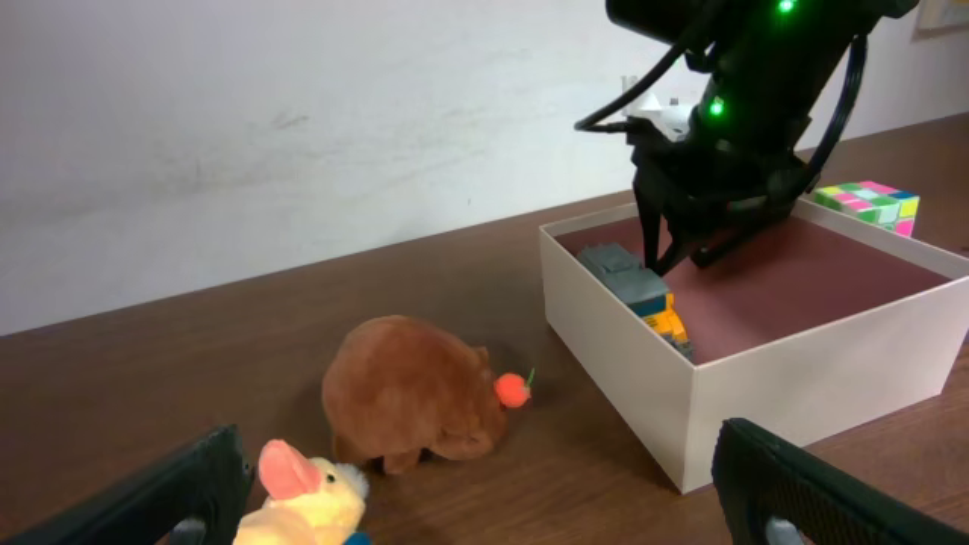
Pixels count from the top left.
Your fingertips get to the yellow plush located at (311, 512) if you move the hand 8.6 cm to the left, 14.0 cm down and 9.4 cm forward.
Measured at the fingertips, my distance to the brown plush located at (409, 380) is 19.5 cm.
